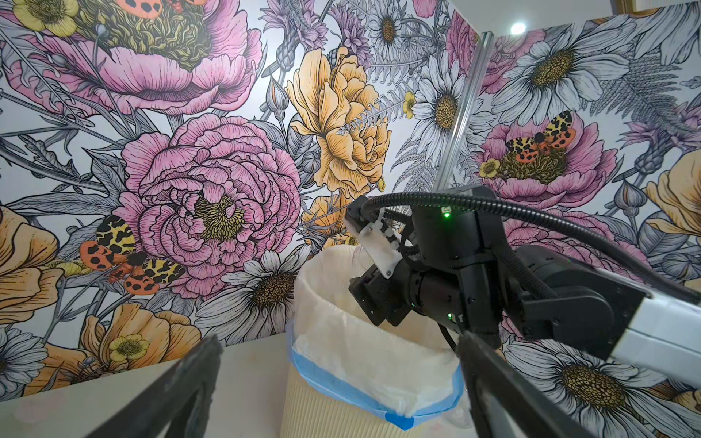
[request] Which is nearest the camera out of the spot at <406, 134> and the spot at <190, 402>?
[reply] the spot at <190, 402>
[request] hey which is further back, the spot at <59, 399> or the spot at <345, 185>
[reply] the spot at <345, 185>
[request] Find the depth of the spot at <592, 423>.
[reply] 23 in
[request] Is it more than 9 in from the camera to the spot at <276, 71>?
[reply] yes
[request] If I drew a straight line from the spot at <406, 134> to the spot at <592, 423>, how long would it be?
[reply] 32 in
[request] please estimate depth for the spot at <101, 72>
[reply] 13 in
